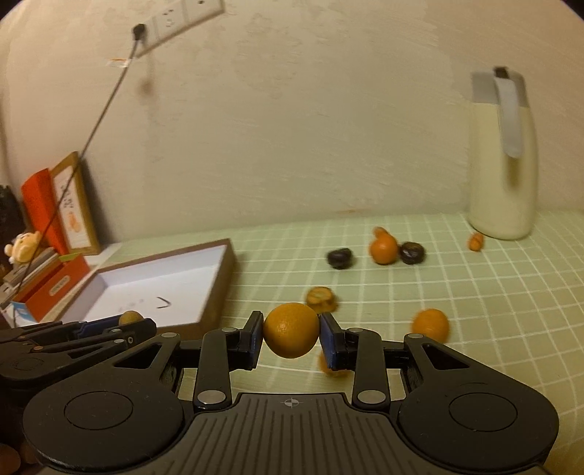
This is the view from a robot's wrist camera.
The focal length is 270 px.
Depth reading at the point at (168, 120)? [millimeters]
529
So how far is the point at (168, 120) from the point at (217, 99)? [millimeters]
138
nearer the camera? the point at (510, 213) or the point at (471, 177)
point at (510, 213)
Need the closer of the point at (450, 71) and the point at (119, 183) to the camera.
point at (450, 71)
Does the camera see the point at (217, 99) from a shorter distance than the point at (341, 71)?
no
